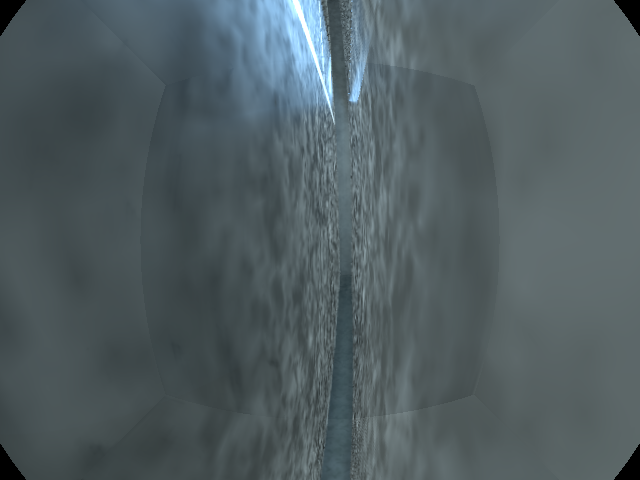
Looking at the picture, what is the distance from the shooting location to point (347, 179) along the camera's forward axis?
5.627 ft

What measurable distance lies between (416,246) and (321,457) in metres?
0.80

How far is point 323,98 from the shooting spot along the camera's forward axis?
25.03 inches

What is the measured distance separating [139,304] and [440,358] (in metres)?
0.11

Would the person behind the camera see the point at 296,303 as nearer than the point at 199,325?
No

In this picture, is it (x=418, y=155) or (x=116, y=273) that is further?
(x=418, y=155)

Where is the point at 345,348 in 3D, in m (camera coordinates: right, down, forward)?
(0.140, 0.597, 1.156)

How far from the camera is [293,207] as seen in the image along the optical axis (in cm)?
25.6

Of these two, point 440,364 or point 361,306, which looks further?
point 361,306

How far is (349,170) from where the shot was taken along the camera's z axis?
5.545ft

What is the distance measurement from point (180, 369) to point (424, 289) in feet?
0.38

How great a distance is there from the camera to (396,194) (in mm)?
173

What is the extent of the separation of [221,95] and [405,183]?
4.88 inches

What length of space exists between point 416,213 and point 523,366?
10.2 centimetres

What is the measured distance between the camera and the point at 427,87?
8.2 centimetres

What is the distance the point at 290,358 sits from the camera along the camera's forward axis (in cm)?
22.5

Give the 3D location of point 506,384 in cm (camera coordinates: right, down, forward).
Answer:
(4.5, 3.5, 3.4)

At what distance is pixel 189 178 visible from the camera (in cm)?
7.7

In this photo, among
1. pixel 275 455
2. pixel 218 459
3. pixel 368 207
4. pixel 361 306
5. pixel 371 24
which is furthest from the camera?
pixel 361 306

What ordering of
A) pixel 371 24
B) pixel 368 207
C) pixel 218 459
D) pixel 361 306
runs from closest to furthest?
1. pixel 218 459
2. pixel 371 24
3. pixel 368 207
4. pixel 361 306

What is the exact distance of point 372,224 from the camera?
1.146ft

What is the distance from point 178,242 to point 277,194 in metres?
0.13

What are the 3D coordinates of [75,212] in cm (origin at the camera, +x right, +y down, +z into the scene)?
(-5.6, -0.6, 3.0)
